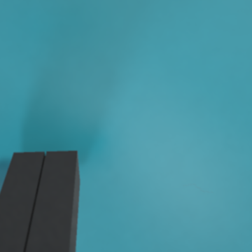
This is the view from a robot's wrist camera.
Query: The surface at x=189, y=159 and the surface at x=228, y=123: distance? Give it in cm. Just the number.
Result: 2.0
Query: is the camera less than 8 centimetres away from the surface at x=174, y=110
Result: no
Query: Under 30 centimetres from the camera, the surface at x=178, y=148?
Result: yes
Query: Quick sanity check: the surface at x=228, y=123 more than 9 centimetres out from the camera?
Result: yes
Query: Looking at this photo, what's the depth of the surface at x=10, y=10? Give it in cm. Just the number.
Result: 10.9
